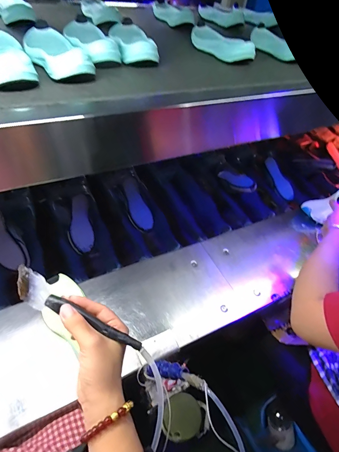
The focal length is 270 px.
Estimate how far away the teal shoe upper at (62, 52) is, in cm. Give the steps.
Opposite edges: (30, 28), (88, 80)
Real size across the view ≈ 14.1 cm
Size in the image = √((88 - 30)² + (80 - 28)²) = 78 px
Distance = focal length × real size / size in the image = 270 × 14.1 / 78 = 48.8 cm
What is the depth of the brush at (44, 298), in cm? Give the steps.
Opposite edges: (18, 268), (139, 351)
Real size across the view ≈ 17.2 cm
Size in the image = √((139 - 18)² + (351 - 268)²) = 147 px
Distance = focal length × real size / size in the image = 270 × 17.2 / 147 = 31.6 cm
